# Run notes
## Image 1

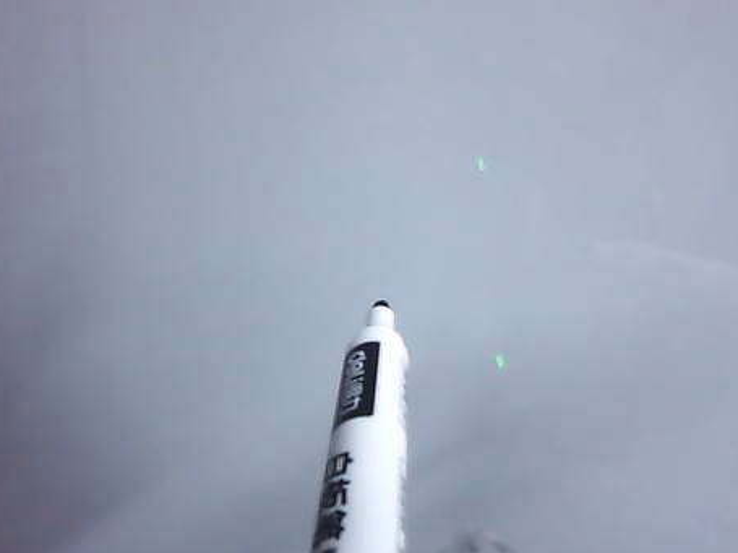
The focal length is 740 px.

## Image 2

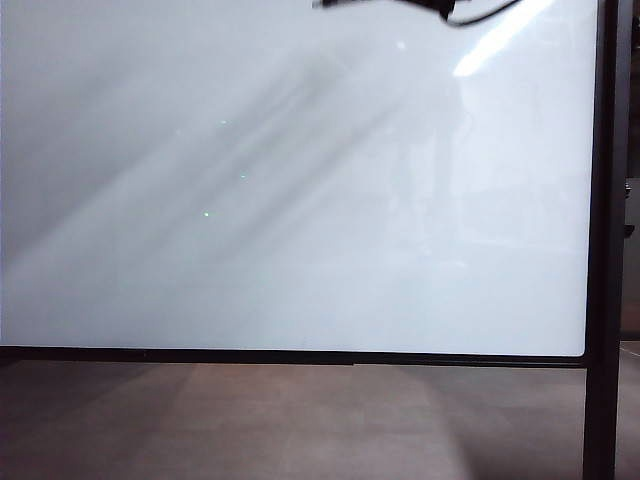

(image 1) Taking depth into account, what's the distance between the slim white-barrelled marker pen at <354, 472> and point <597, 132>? 137 mm.
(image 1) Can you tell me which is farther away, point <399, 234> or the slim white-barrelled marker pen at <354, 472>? Point <399, 234>.
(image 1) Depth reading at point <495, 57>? 231 mm.
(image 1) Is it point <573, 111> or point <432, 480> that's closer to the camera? Point <573, 111>.
